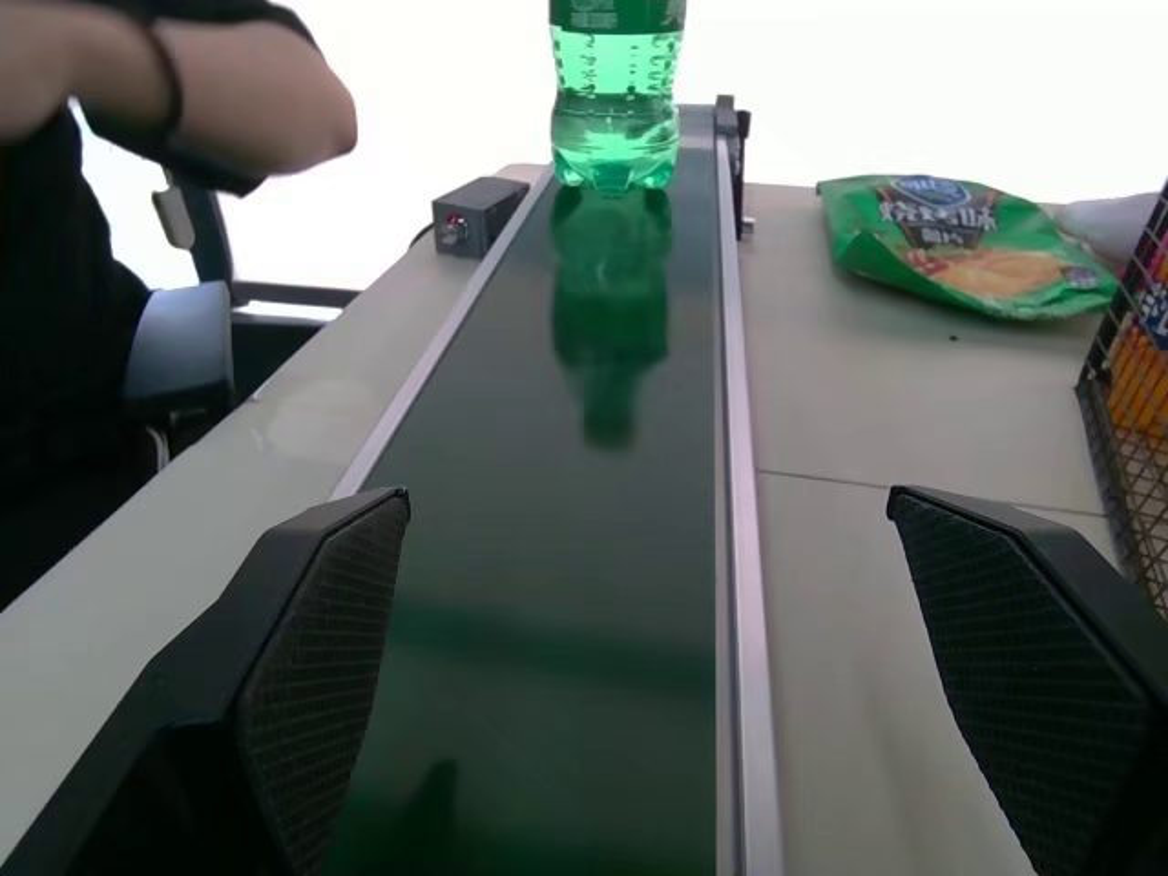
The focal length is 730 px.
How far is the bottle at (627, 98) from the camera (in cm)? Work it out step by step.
True size ≈ 5.4 cm
Edges: (557, 98), (672, 98)
Size in pixels = 672 - 557 = 115 px
Distance = focal length * true size / size in pixels = 730 * 5.4 / 115 = 34.3 cm
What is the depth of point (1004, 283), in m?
0.381
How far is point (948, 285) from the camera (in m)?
0.365
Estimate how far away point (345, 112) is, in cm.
48.3
